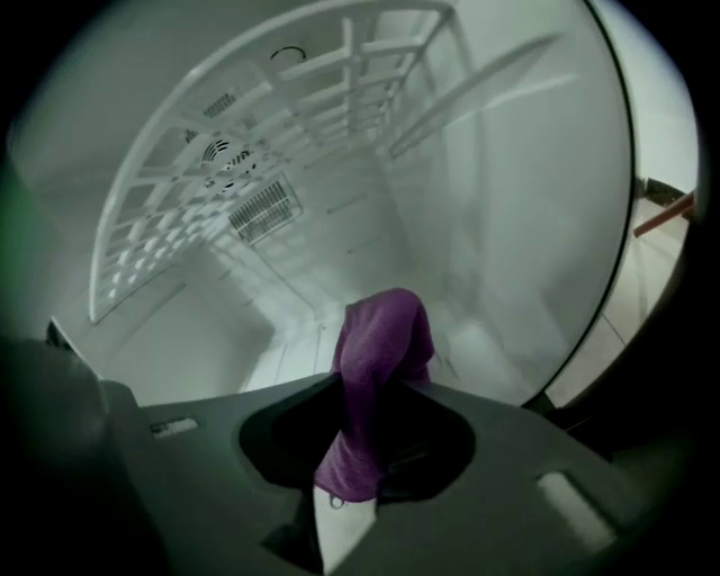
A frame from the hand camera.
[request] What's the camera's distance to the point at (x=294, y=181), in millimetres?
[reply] 174 mm
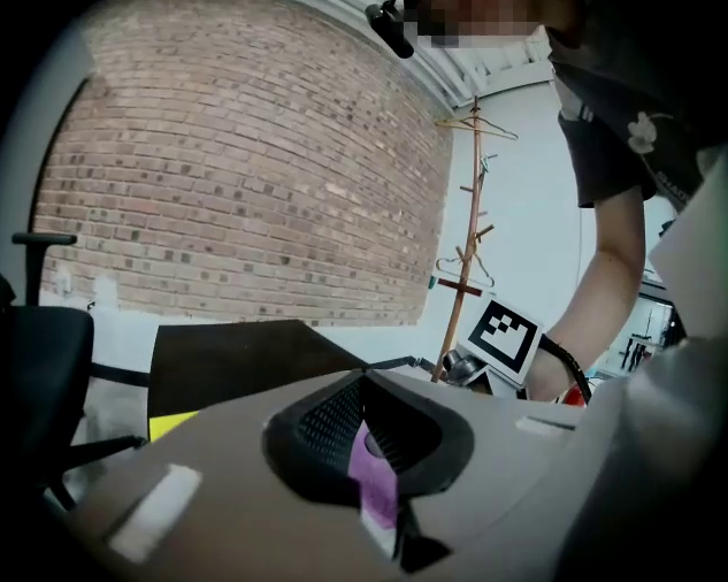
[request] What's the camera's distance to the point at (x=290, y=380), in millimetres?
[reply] 285 mm
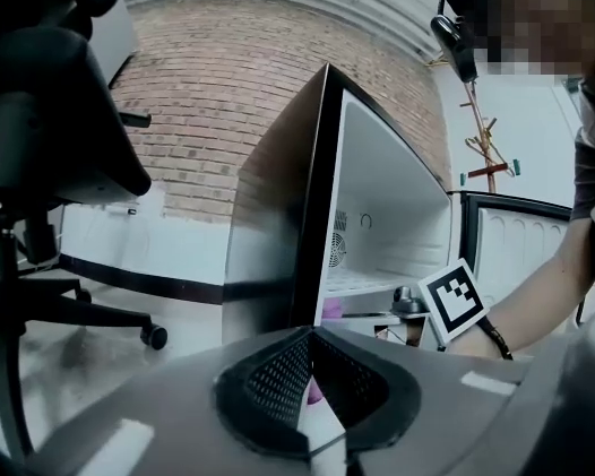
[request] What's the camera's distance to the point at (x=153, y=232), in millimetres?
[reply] 677 mm
